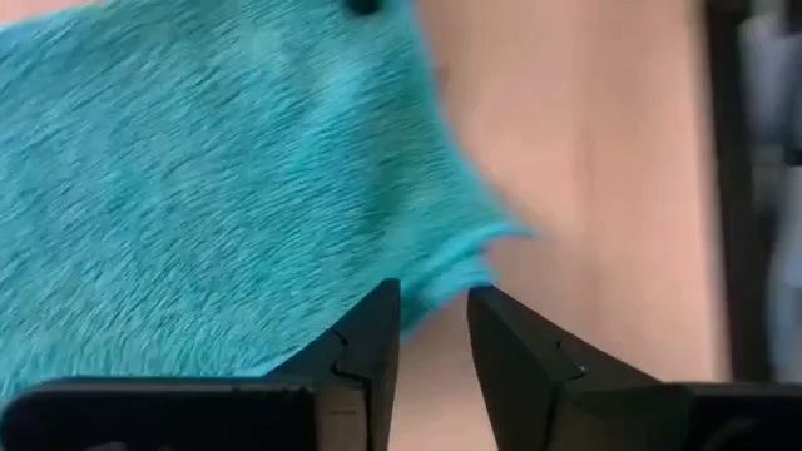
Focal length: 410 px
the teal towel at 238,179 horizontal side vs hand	Left
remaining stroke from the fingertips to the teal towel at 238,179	3.1 cm
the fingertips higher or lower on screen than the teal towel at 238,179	Lower
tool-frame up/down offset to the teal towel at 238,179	Up: 2.6 cm
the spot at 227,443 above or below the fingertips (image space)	Below
